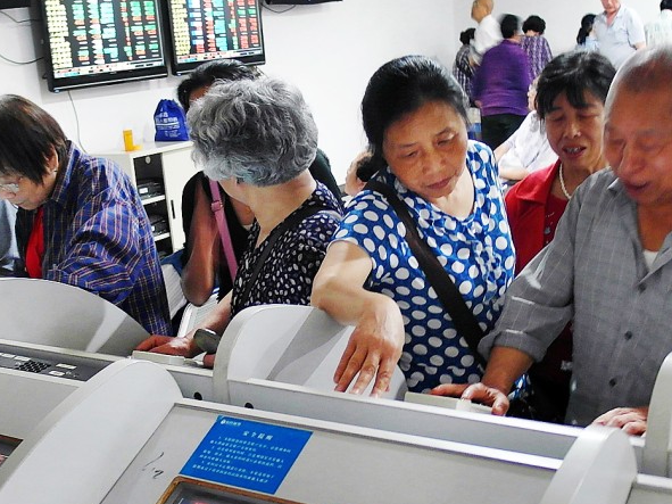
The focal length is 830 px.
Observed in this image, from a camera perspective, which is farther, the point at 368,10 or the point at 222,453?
the point at 368,10

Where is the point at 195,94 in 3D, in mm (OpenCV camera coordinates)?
(-488, -541, 2906)

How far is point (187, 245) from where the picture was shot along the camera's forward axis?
2.82 m

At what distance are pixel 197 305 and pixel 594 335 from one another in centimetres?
159

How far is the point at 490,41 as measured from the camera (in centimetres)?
890

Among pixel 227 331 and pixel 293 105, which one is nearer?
pixel 227 331

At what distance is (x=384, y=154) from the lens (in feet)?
5.64

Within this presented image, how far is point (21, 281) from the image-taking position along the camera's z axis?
5.63ft

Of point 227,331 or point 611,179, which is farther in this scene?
point 611,179

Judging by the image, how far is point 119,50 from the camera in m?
5.47

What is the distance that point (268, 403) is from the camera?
121 centimetres

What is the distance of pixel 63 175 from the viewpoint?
228 cm

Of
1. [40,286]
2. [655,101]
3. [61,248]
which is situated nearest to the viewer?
[655,101]

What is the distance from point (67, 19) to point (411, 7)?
4.90 metres

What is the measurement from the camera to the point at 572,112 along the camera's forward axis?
1.94 metres

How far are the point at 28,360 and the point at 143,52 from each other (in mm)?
4509

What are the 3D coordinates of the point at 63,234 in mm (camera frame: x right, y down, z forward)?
(-756, -47, 2305)

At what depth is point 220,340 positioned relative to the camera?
134 centimetres

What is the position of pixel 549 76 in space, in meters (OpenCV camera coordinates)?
(0.50, -0.41, 1.97)

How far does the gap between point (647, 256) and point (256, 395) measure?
0.77 m

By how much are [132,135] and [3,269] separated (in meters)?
3.11

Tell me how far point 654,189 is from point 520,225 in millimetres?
609

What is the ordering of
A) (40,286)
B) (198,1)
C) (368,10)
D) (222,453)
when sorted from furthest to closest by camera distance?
(368,10), (198,1), (40,286), (222,453)
